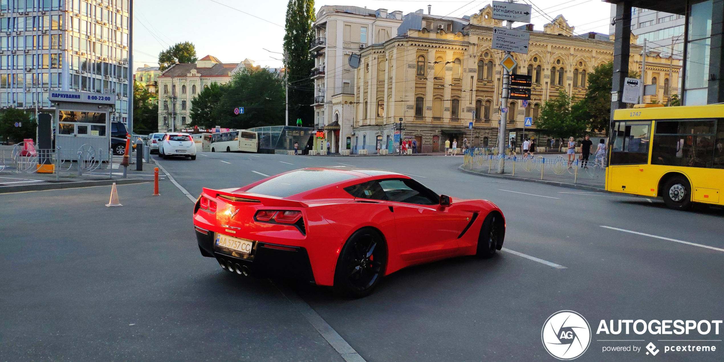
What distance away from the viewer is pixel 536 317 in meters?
4.70

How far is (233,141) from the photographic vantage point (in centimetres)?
5750

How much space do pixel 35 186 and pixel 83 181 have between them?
1610mm

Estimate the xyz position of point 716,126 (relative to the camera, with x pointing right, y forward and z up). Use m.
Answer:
(8.70, 13.30, 1.34)

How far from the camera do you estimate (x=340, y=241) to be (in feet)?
16.2

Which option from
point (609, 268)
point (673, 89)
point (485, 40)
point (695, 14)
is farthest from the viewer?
point (673, 89)

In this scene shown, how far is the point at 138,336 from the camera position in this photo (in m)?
4.05

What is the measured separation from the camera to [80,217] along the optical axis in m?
9.88

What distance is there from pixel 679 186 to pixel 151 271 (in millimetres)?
13105

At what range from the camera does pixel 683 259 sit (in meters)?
7.23

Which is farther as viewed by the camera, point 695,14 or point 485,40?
point 485,40

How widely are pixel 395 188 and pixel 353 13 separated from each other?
70.9 metres

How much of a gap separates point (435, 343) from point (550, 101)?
56121mm

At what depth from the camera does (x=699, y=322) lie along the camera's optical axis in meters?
4.61

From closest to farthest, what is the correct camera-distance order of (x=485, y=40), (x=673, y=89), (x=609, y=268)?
(x=609, y=268)
(x=485, y=40)
(x=673, y=89)

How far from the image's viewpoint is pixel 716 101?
2173cm

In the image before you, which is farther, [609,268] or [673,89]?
[673,89]

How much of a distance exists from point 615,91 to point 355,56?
47.8m

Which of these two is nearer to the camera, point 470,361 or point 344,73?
point 470,361

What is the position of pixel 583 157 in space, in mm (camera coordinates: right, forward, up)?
(11394, 27875, 1194)

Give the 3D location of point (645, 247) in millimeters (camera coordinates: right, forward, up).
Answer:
(4199, 8039, -987)

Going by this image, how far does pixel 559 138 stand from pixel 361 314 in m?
61.6

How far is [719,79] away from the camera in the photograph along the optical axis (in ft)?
70.3
